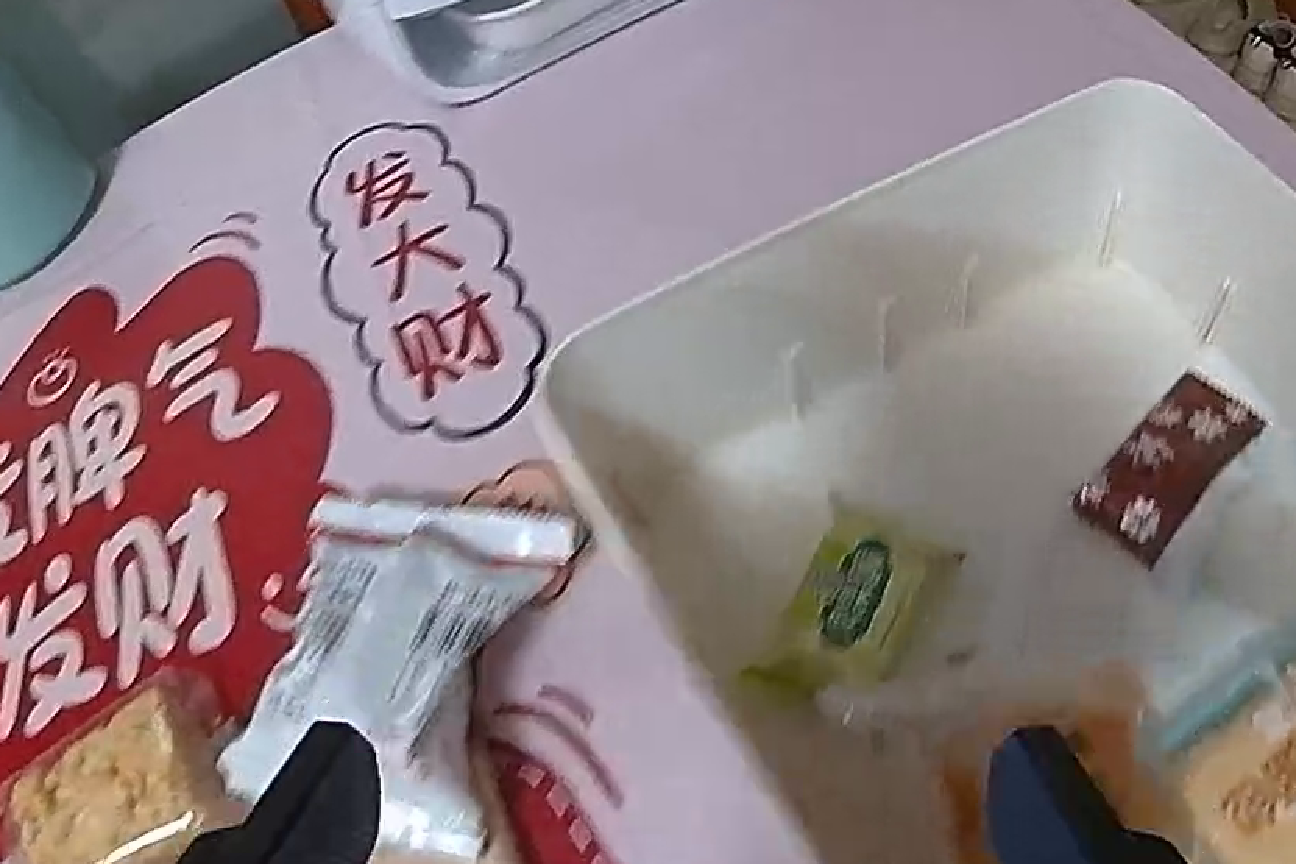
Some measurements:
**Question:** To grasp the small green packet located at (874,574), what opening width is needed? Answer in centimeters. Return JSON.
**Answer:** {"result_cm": 3.8}

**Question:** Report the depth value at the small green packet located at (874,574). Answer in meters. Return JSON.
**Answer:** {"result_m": 0.293}

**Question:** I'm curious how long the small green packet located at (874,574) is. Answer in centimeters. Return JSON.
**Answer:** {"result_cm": 6.0}

